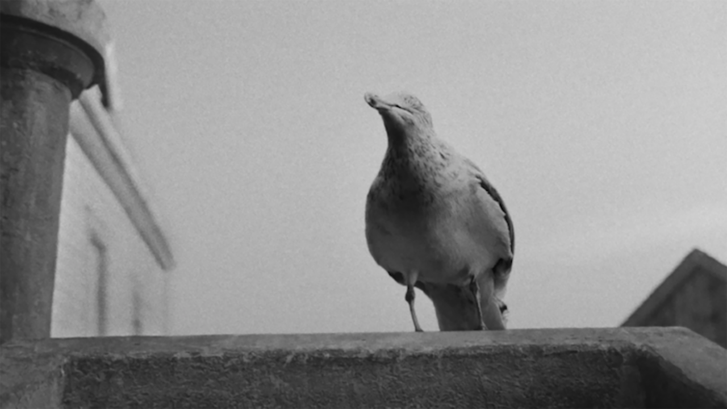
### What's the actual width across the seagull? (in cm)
Probably around 20 cm.

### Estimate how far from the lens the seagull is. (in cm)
The seagull sits about 143 cm away.

